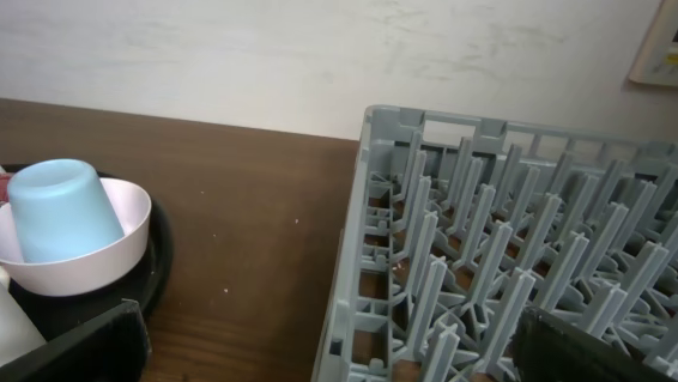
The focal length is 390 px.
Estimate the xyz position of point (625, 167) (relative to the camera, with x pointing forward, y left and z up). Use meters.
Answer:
(0.416, -0.305, 0.026)

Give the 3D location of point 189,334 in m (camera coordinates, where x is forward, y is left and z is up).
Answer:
(0.287, 0.111, -0.107)

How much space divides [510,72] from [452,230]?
0.910 feet

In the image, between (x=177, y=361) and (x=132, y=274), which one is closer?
(x=177, y=361)

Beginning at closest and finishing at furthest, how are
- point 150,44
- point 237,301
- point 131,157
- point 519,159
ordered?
point 237,301
point 519,159
point 131,157
point 150,44

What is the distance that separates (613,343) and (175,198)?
43.3cm

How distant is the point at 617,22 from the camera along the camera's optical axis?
1.626 feet

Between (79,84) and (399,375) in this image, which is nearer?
(399,375)

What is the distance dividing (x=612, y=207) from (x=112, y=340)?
369mm

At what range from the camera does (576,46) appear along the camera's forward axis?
0.517 metres

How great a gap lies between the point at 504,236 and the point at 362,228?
107 mm

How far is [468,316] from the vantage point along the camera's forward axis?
0.304 meters

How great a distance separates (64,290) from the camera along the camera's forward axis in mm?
286

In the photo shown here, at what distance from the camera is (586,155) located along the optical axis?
43.7cm

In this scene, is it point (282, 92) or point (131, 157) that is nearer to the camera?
point (131, 157)

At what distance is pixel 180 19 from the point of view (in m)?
0.554

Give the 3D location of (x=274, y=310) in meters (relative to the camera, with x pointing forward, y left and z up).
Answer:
(0.314, 0.052, -0.096)

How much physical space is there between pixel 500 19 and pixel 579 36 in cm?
10.5

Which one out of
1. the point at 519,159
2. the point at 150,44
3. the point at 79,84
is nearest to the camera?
the point at 519,159

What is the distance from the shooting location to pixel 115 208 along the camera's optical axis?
13.53 inches

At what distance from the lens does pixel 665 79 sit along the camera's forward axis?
51.3 centimetres

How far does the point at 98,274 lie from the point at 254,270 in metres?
0.123

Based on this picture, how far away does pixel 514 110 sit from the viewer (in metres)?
0.571
